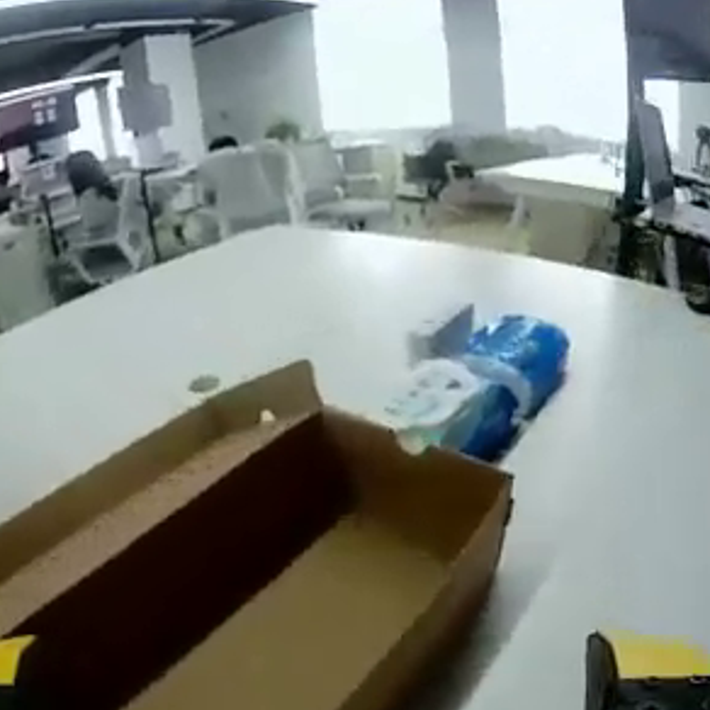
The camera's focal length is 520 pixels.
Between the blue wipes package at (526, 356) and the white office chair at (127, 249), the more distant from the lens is the white office chair.
